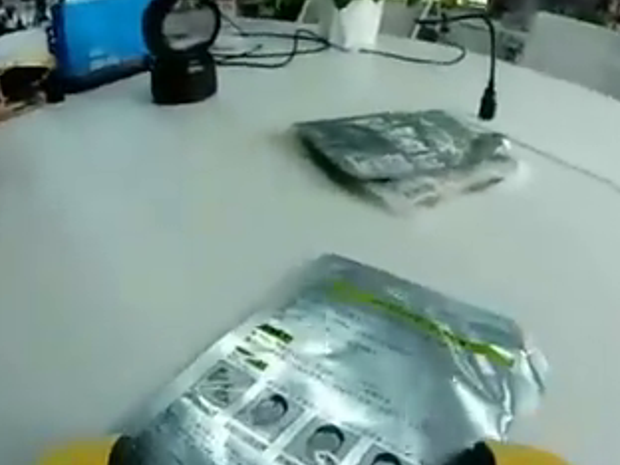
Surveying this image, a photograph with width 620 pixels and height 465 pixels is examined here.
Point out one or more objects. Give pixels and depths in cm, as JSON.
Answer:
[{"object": "smooth white table", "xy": [16, 269], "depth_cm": 19.7}, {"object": "foil pouch", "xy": [326, 440], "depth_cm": 11.9}]

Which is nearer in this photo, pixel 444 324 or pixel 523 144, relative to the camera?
pixel 444 324

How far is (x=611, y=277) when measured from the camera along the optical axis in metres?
0.197

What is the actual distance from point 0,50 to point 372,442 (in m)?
0.781

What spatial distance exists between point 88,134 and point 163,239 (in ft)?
0.796

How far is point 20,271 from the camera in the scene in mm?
195

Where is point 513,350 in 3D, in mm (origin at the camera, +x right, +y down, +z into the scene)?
(80, 46, 148)

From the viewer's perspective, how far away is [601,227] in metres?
0.243

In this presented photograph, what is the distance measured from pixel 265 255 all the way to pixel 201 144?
0.174 m

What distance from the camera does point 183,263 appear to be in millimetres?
205

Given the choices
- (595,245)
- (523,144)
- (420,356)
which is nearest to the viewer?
(420,356)

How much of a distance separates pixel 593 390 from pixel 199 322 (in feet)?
0.549

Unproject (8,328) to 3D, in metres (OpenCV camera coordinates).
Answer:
(-0.144, 0.045, 0.159)

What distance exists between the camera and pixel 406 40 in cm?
105.8

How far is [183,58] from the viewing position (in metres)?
0.427

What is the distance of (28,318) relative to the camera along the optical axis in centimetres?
16.6

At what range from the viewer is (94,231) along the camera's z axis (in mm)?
230
